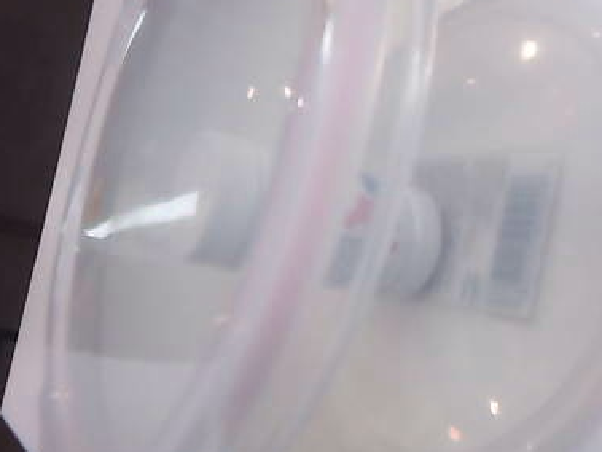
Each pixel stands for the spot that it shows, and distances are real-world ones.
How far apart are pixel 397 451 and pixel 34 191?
2.54 metres

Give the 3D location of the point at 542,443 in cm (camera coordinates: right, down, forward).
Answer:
(5.0, 4.5, 14.8)

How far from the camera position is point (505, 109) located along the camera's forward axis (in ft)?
0.59

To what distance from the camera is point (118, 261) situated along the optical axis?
0.661ft

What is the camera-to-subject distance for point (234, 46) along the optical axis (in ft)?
0.63

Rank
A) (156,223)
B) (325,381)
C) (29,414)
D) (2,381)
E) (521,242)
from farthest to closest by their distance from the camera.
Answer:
(2,381) → (29,414) → (325,381) → (156,223) → (521,242)

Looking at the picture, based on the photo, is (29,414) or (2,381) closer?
(29,414)

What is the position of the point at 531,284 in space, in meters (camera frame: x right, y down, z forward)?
(0.051, 0.013, 0.161)

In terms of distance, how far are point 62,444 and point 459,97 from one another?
132mm

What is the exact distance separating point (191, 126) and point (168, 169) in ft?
0.04

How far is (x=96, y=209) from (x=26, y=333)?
1.765 feet

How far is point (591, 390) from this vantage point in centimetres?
14.1

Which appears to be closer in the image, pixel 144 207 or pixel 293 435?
pixel 144 207

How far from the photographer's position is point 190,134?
0.20 metres

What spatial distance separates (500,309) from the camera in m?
0.17

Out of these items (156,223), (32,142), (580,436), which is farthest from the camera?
(32,142)

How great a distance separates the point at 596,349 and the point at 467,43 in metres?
0.10

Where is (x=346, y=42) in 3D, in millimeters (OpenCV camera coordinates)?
(6, -24, 94)

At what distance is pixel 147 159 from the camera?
0.680 feet

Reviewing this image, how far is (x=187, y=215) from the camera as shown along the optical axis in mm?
184

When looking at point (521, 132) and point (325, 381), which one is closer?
point (521, 132)

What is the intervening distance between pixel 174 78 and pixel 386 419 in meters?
0.11

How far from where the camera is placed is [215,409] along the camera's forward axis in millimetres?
107
